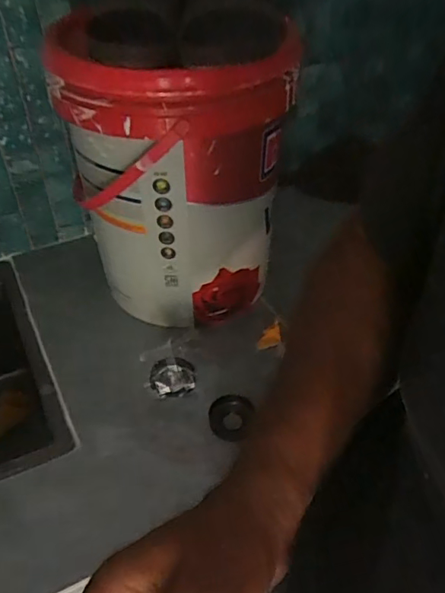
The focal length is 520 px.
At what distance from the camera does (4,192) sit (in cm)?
86.8

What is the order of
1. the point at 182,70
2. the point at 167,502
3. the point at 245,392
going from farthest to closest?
1. the point at 245,392
2. the point at 167,502
3. the point at 182,70

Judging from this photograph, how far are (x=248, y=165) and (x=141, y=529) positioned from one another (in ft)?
1.467

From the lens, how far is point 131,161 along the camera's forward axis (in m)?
0.618

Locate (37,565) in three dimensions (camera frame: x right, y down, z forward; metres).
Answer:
(-0.194, 0.282, 0.541)

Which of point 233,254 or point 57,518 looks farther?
point 233,254

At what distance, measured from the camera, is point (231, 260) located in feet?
2.401

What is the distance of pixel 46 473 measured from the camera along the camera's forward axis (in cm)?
62.2

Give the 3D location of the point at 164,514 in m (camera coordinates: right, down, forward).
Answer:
(-0.065, 0.245, 0.581)

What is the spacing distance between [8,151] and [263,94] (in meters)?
0.446

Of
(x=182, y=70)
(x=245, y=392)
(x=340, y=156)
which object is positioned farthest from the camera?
(x=340, y=156)

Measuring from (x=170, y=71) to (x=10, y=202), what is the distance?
1.534 feet

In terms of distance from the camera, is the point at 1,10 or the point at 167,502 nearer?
the point at 167,502

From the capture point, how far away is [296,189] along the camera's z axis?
111.4 cm

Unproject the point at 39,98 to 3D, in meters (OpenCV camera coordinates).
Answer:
(-0.277, -0.299, 0.803)

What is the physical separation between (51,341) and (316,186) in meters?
0.668

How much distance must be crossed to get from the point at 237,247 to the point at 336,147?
523mm

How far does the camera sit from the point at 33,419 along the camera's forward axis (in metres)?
0.924

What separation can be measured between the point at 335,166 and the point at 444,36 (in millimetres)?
378

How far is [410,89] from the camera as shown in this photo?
117.8 cm

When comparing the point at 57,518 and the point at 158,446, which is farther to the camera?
the point at 158,446

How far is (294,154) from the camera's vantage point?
1.062m

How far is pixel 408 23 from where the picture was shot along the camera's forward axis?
112.2 centimetres
